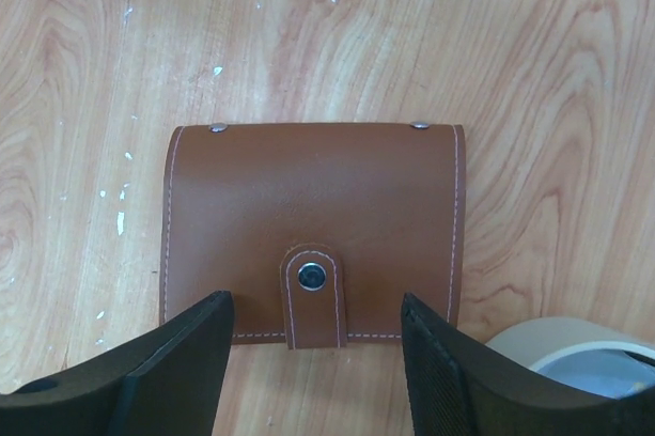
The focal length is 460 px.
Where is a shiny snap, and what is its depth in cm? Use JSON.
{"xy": [310, 275], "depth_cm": 15.5}
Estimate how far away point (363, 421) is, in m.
0.188
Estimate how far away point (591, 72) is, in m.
0.174
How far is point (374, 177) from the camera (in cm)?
15.8
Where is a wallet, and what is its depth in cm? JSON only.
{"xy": [313, 207], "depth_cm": 15.8}
